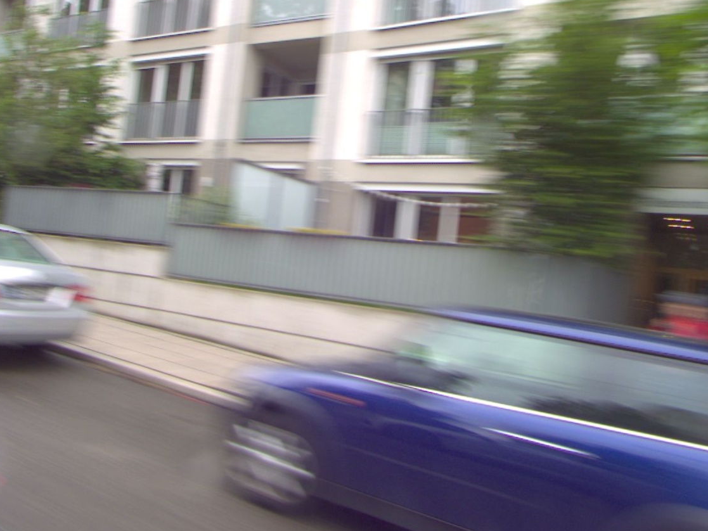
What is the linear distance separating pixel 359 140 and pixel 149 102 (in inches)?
269

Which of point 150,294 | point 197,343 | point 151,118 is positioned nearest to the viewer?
point 197,343

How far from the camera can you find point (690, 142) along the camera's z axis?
333 inches

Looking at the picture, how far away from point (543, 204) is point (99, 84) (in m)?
11.8

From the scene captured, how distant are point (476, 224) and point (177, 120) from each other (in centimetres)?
863

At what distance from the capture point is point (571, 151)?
704 centimetres

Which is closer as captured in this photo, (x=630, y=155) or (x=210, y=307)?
(x=630, y=155)

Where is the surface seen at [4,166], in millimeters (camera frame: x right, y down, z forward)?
(-8969, -2437, 15646)

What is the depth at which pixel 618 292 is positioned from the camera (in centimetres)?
973

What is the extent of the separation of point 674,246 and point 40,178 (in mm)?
13786

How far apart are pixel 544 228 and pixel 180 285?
5.77 m

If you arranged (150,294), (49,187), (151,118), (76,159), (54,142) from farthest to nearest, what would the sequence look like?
(151,118) > (76,159) > (54,142) > (49,187) > (150,294)

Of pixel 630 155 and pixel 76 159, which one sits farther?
pixel 76 159

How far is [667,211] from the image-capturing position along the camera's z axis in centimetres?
1045

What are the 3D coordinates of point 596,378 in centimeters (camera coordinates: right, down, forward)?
(118, 53, 311)

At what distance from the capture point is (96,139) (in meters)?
15.5

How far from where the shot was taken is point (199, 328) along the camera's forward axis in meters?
9.71

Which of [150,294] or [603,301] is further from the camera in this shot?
[150,294]

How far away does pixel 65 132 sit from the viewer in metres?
13.6

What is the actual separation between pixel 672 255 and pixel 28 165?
13222 millimetres

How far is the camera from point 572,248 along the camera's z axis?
23.1 ft

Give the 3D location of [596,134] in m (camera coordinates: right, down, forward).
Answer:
(2.76, -1.44, 7.27)

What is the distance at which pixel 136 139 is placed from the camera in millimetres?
17118
